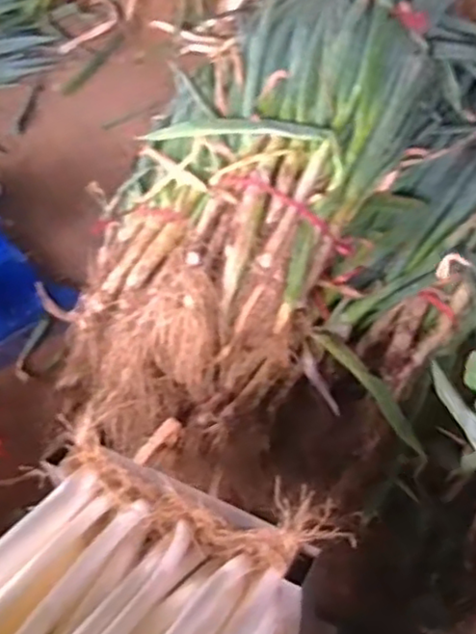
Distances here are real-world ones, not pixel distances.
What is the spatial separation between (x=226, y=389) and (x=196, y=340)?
79mm

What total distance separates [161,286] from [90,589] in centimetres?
43.9

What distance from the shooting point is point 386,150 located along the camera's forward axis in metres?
1.01

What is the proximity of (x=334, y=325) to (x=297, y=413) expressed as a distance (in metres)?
0.14

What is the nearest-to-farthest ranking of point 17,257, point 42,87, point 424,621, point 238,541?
1. point 238,541
2. point 424,621
3. point 17,257
4. point 42,87

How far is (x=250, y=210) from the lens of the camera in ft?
2.91

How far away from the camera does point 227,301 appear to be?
869 millimetres

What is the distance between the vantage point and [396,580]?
2.756 feet

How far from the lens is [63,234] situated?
4.404ft

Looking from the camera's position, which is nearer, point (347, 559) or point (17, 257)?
point (347, 559)

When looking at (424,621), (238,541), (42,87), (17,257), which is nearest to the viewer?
(238,541)

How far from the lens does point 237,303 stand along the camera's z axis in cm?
87.6

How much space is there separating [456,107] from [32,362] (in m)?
0.87

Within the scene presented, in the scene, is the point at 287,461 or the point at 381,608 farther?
the point at 287,461

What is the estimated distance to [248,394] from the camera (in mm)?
858

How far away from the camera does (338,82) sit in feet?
3.10

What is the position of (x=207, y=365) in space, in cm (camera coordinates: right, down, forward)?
(-4.2, 6.9, 90.4)

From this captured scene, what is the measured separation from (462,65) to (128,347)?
2.610 feet

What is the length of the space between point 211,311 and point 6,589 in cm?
41.6

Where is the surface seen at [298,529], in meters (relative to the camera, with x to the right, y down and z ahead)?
(0.053, 0.188, 0.554)

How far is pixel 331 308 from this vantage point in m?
0.95

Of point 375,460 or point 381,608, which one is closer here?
point 381,608

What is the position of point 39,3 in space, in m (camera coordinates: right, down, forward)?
(-0.571, -0.900, 1.945)
